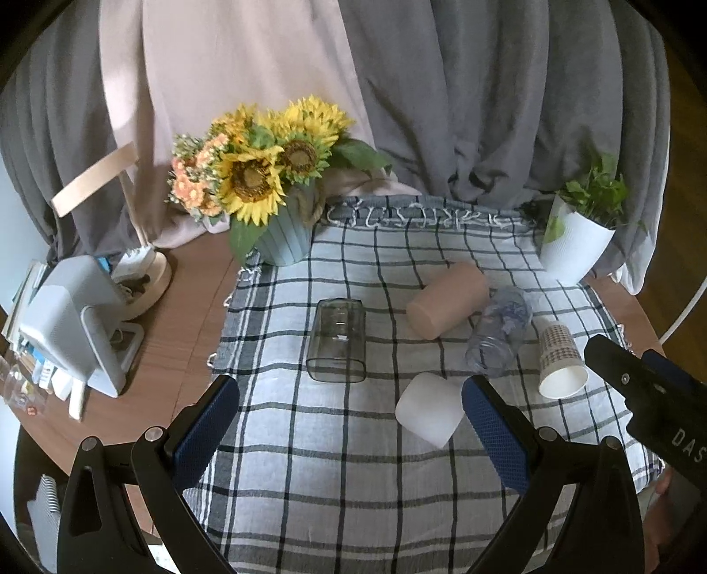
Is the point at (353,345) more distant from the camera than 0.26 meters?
yes
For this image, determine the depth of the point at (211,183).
0.259 meters
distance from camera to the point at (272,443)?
0.268 meters
